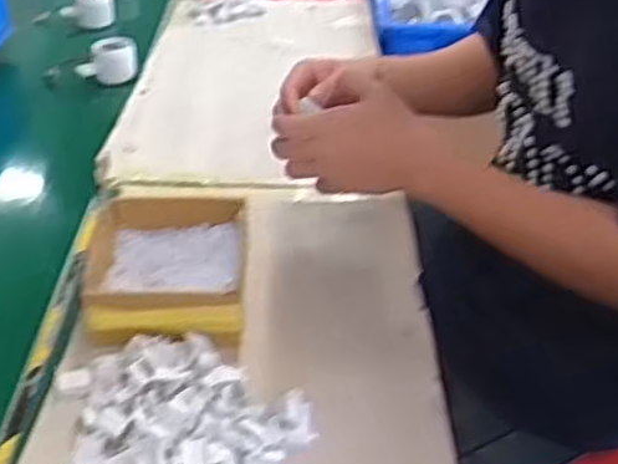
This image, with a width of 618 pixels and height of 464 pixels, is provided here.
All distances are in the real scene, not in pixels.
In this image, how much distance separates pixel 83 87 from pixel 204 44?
23.2 centimetres

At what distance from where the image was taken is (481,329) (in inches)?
33.67

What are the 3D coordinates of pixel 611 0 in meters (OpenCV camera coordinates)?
(0.238, -0.182, 0.651)

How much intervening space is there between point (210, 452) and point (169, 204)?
0.312m

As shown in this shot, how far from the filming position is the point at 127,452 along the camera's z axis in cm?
59.4

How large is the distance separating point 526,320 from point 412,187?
196 millimetres

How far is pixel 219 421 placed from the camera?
2.011 feet

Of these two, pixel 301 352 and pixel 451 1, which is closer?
pixel 301 352

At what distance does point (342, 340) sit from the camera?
727 mm

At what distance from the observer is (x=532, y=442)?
0.839 m

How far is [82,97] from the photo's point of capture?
4.165 ft

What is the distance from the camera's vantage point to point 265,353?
727 mm

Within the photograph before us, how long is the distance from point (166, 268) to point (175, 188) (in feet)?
0.612

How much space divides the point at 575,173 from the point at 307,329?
272 mm

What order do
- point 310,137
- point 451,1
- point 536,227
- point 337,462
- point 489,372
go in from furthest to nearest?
point 451,1, point 489,372, point 310,137, point 536,227, point 337,462

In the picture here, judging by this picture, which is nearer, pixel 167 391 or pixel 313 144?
pixel 167 391

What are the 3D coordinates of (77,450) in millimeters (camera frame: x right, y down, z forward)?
(-171, 161, 610)

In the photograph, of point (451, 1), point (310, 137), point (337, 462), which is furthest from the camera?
point (451, 1)

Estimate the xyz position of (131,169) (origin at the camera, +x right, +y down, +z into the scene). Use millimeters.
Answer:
(-212, -74, 984)

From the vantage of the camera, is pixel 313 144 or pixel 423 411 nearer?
pixel 423 411

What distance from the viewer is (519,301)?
2.723 ft

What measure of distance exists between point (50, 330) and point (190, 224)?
0.581 ft

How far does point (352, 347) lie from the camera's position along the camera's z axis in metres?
0.723
